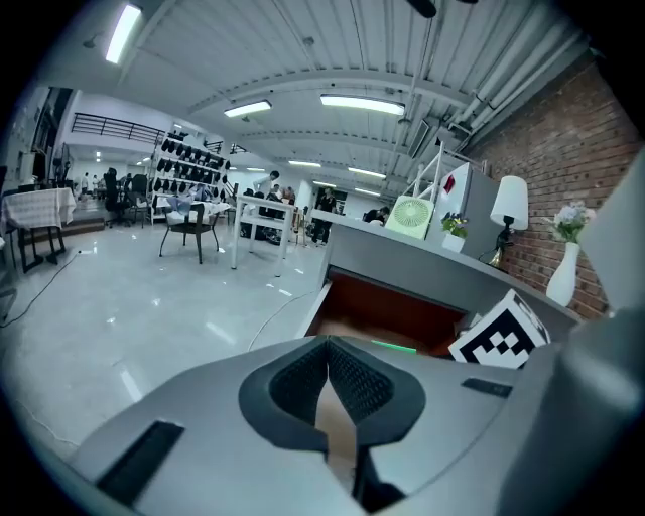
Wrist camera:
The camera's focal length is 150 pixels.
### Where along the depth axis is the spot at (262, 221), counting from the camera, in metres?
Estimated at 1.46 m.

### Where along the depth axis is the spot at (308, 278), counting from the camera, in metres?
Estimated at 1.83 m.

### Where along the depth axis is the spot at (252, 231), counting from the camera, in metres?
Estimated at 2.00 m.

